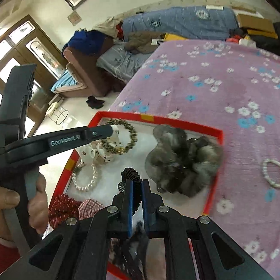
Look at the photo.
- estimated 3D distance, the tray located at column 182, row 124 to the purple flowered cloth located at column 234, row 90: 18 centimeters
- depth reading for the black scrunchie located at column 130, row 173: 13 centimeters
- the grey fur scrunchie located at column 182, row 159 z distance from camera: 16 centimeters
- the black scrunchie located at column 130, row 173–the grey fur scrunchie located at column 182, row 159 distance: 7 centimeters
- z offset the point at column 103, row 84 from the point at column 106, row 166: 146 centimeters
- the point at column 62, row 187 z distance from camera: 24 centimeters
